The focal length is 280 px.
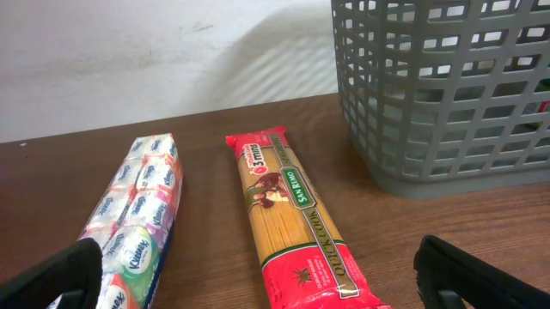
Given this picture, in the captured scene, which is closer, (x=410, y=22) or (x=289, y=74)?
(x=410, y=22)

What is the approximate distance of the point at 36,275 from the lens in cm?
6.7

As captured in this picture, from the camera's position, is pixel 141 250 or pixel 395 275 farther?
pixel 395 275

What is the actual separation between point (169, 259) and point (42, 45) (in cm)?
48.9

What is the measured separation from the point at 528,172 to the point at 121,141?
0.64 m

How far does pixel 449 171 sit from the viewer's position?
11.99 inches

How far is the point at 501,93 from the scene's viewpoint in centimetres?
24.8

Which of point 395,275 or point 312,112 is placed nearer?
point 395,275

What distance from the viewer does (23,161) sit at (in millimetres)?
511

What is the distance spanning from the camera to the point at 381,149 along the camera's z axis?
1.047 ft

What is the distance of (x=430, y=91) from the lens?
0.828 feet

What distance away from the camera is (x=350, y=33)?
1.064 ft

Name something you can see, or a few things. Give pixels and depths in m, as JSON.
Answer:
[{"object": "red spaghetti pack", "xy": [288, 224], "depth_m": 0.284}, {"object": "tissue multipack", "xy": [138, 215], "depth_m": 0.270}]

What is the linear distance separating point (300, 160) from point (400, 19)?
0.783 ft

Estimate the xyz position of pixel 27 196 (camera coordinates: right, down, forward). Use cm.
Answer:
(-37.7, 6.3, 41.9)

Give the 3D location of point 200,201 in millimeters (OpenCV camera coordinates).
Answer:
(-100, 61, 374)

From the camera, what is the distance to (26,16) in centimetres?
48.1

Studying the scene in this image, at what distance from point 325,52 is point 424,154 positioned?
36.6 cm
